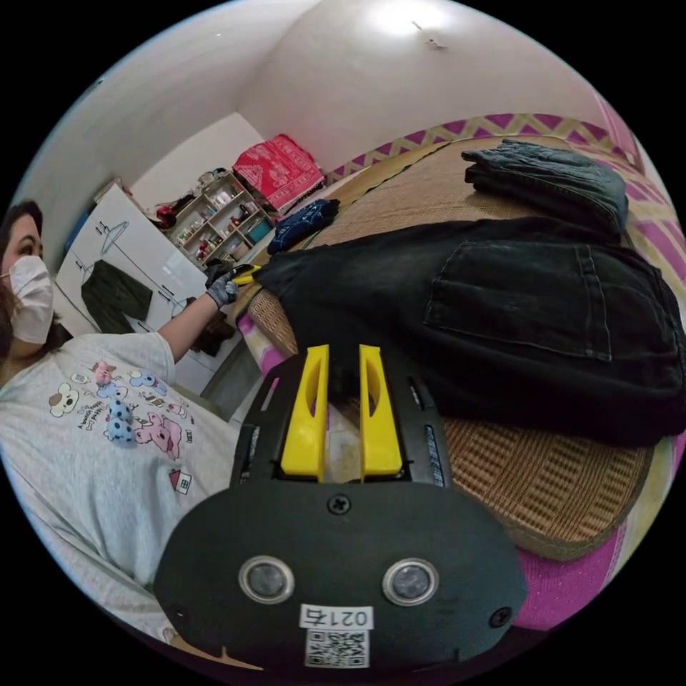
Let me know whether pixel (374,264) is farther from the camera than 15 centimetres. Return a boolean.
true
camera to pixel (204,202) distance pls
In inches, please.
75.0 inches
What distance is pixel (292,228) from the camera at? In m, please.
0.746 metres
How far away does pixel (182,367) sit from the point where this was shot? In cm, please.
214.1 centimetres
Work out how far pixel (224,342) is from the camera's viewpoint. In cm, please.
237.0 centimetres
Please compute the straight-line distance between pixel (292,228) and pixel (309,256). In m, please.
0.338 metres
